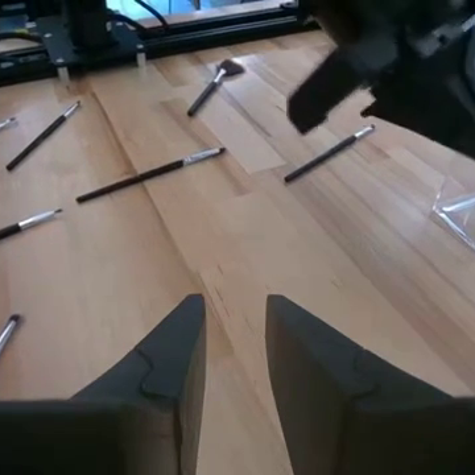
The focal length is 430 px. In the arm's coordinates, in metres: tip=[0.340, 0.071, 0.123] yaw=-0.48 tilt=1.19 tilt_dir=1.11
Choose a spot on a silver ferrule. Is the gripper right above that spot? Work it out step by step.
Silver ferrule: pixel (206, 153)
Spot straight below the gripper: below the image
Gap right in the image ≈ -0.011 m
Gap up in the image ≈ 0.300 m
Image right, in the arm's axes = (cos(yaw), sin(yaw)) = (cos(-0.48), sin(-0.48)) = (0.887, -0.462)
Image up, in the arm's axes = (-sin(yaw), cos(yaw)) = (0.462, 0.887)
Move = gap right × image right + gap up × image up = -0.011 × (0.887, -0.462) + 0.300 × (0.462, 0.887) = (0.129, 0.271) m
Target = tip + move = (0.340, 0.071) + (0.129, 0.271) = (0.469, 0.342) m
Distance to move = √(0.129² + 0.271²) = 0.300 m
Lined up (within 0.02 m)? 0.300 ≥ 0.02, so no
